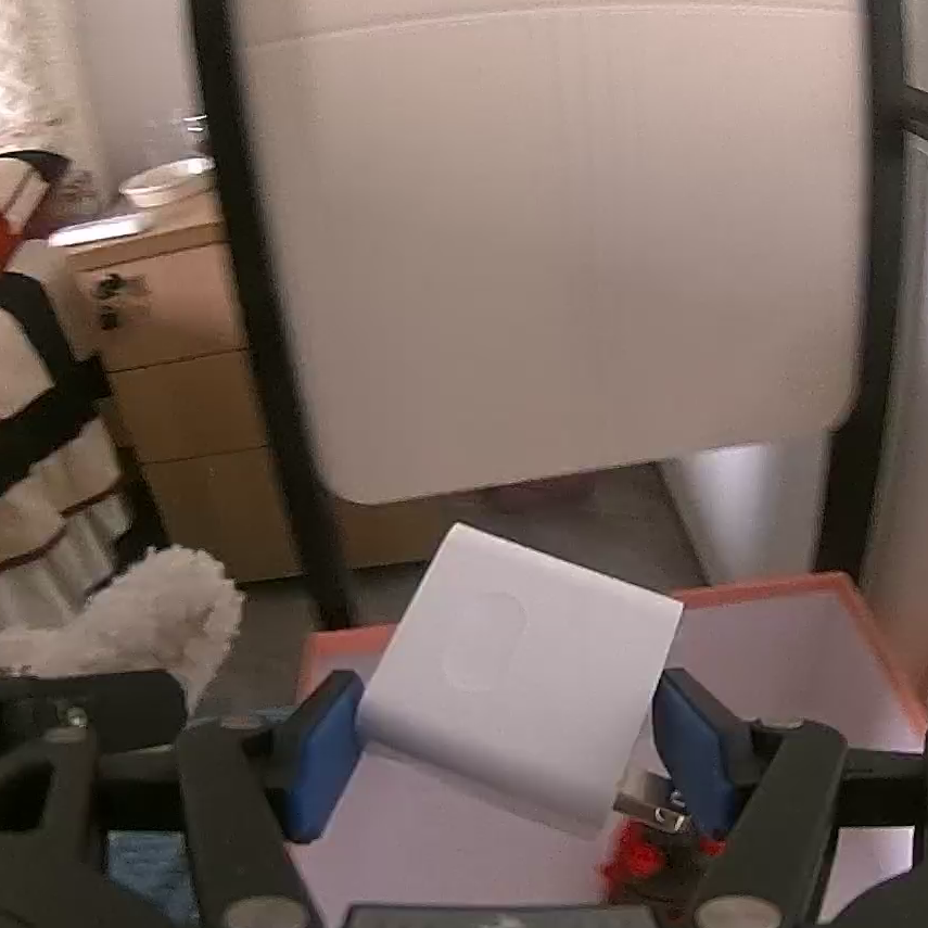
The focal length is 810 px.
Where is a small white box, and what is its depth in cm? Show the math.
Position in the image: (519, 672)
Opposite edges: (472, 790), (562, 561)
Apparent span = √((562 - 472)² + (790 - 561)²) = 246 px
Actual span ≈ 4.5 cm
Depth = focal length × actual span / apparent span = 810 × 4.5 / 246 = 14.8 cm
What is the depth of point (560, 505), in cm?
131.5
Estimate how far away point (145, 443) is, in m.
1.01
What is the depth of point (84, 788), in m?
0.07
